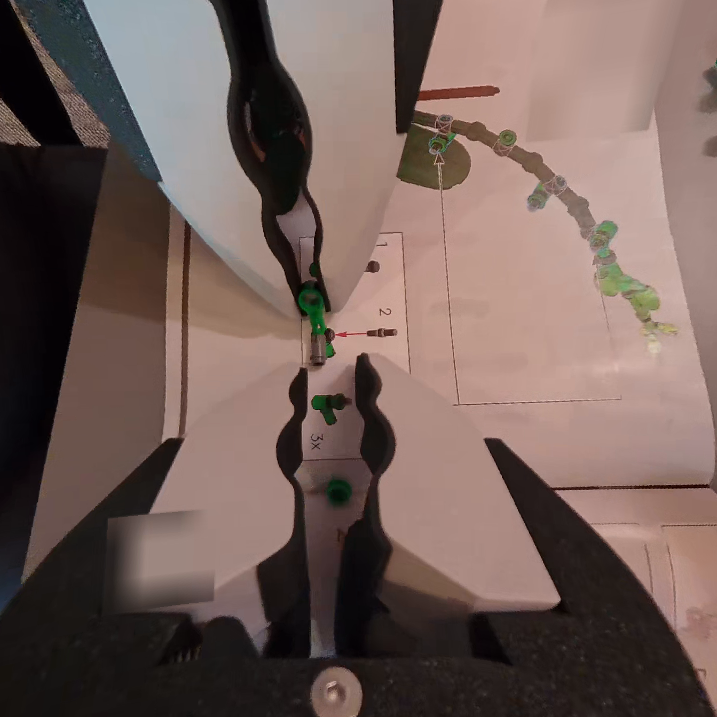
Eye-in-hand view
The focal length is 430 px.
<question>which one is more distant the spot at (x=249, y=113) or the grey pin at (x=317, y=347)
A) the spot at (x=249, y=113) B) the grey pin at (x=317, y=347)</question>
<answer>A) the spot at (x=249, y=113)</answer>
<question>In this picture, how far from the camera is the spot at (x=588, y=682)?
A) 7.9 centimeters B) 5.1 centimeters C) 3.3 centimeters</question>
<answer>B) 5.1 centimeters</answer>
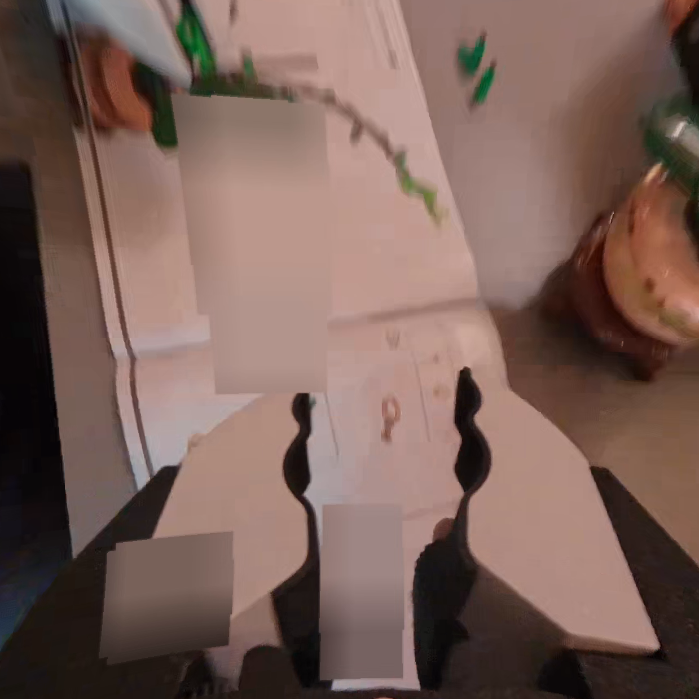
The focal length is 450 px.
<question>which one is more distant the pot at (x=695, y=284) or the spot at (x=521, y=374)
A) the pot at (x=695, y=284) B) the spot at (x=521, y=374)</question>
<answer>B) the spot at (x=521, y=374)</answer>
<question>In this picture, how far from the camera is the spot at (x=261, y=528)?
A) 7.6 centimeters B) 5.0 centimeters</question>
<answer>A) 7.6 centimeters</answer>
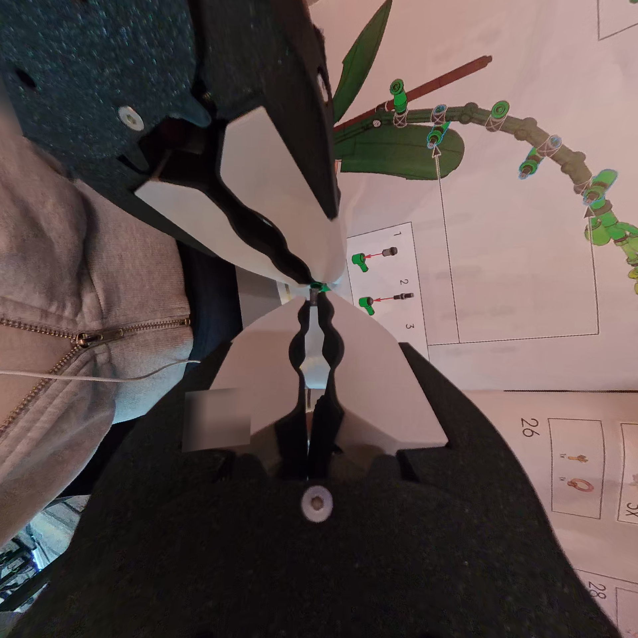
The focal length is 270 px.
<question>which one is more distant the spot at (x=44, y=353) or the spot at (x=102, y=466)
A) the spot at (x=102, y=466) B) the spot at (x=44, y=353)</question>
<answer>A) the spot at (x=102, y=466)</answer>
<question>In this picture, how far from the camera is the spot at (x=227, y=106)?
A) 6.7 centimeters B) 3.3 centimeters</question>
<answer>A) 6.7 centimeters</answer>
